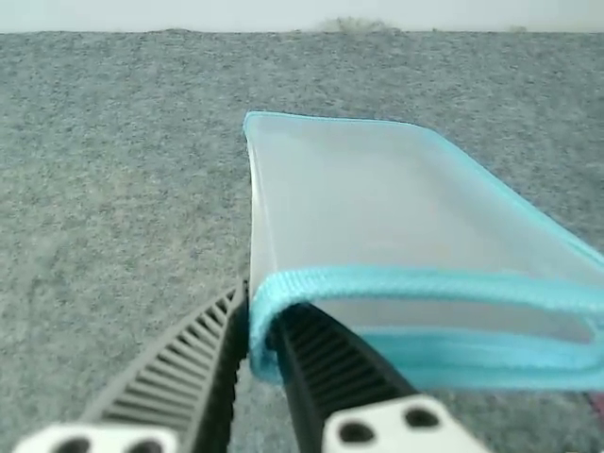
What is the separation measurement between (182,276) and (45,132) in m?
0.15

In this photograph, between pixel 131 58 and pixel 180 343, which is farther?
pixel 131 58

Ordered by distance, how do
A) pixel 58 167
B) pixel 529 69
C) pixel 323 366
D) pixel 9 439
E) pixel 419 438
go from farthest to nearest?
pixel 529 69 → pixel 58 167 → pixel 9 439 → pixel 323 366 → pixel 419 438

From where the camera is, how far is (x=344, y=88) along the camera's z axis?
0.31 meters

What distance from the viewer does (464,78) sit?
12.40 inches

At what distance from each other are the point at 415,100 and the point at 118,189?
0.678 ft

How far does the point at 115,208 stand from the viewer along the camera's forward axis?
0.24 m

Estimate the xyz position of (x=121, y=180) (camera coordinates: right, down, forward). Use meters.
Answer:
(-0.108, -0.030, 0.257)

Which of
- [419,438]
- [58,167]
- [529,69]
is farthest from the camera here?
[529,69]

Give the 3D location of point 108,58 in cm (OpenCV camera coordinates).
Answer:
(-14.7, -13.1, 32.5)

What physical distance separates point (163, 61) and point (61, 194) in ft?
0.44

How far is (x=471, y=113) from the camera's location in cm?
29.3

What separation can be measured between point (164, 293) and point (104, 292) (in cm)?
3.0

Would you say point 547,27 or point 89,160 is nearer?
point 89,160

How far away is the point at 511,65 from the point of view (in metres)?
0.32

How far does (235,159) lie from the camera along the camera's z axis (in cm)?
26.7

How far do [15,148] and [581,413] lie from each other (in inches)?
13.43

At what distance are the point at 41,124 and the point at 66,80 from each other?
4.6 centimetres

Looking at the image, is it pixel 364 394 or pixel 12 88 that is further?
pixel 12 88

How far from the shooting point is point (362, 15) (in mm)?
343

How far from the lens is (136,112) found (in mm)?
291

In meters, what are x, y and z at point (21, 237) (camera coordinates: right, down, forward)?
(-0.153, 0.004, 0.234)

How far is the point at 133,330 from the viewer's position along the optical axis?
204mm
